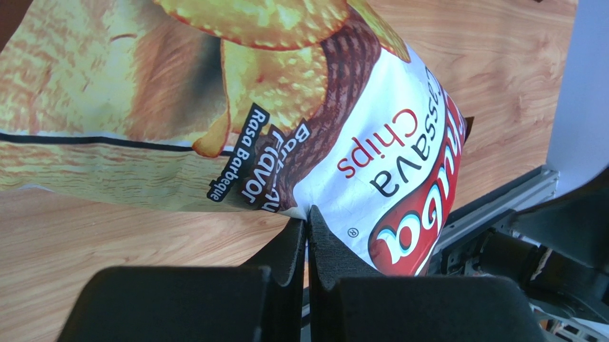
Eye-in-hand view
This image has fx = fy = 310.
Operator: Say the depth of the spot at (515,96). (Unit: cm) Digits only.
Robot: 42
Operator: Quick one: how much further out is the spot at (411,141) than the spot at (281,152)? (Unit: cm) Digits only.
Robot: 3
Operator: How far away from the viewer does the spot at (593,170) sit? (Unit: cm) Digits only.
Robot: 56
